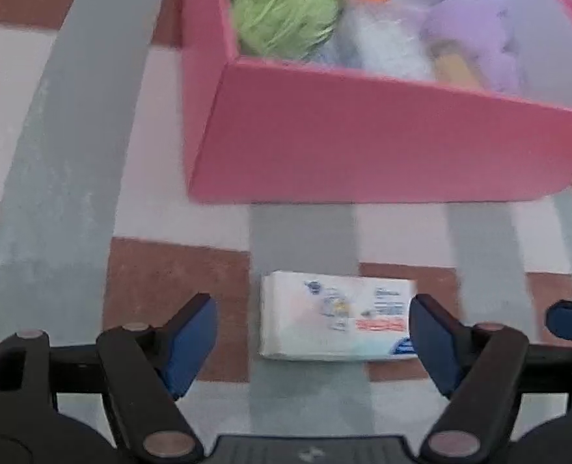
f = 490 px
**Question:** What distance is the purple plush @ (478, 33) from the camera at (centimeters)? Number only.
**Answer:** 34.3

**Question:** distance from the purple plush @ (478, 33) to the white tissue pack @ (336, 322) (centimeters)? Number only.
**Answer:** 26.7

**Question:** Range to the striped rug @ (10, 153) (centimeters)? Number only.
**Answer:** 22.6

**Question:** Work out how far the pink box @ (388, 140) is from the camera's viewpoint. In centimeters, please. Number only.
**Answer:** 21.8

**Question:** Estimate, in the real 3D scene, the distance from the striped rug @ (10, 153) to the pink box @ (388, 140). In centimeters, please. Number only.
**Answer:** 19.4

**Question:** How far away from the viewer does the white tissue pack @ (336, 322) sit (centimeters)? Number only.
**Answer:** 22.4

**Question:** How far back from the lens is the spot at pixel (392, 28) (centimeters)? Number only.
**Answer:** 32.3

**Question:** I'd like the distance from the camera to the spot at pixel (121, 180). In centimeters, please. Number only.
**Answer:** 24.1

